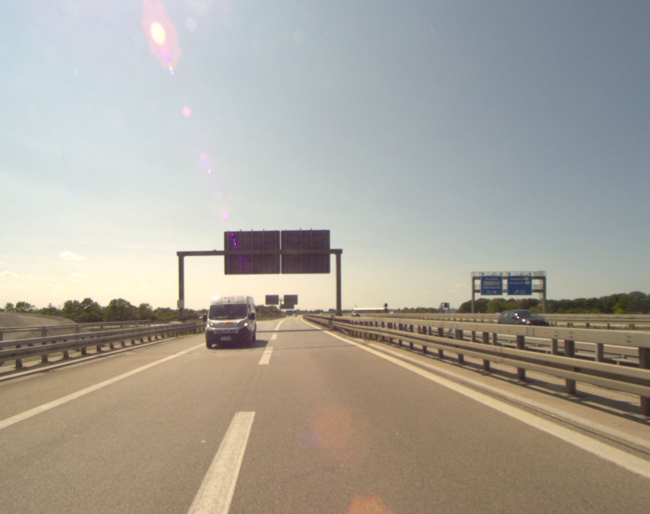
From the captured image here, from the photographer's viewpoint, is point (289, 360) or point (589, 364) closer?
point (589, 364)

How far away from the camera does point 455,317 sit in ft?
184

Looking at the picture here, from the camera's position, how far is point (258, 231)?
39029 mm

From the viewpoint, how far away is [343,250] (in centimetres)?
3888

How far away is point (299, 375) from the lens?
412 inches

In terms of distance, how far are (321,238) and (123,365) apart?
92.6ft

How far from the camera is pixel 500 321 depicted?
1181 inches

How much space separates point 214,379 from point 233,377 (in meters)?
0.50

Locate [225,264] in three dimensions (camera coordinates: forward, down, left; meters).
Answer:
(38.29, 0.61, 9.50)

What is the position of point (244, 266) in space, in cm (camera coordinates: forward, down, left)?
(3850, 86, 777)

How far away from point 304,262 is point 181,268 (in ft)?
37.9

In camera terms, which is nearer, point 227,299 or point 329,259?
point 227,299

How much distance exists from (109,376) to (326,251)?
29.3 meters

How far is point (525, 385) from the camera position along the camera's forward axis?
27.4 ft

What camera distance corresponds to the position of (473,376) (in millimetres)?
9655

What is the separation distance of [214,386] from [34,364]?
7943mm

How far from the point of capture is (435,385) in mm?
8813

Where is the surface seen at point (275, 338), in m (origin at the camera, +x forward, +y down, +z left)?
(25.19, 5.07, 3.16)

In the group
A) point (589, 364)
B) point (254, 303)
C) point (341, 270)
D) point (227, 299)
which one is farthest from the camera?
point (341, 270)

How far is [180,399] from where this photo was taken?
7393mm

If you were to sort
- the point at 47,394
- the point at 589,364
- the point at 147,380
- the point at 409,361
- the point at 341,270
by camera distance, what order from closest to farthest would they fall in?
the point at 47,394 → the point at 589,364 → the point at 147,380 → the point at 409,361 → the point at 341,270

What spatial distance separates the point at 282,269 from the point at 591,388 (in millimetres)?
33927
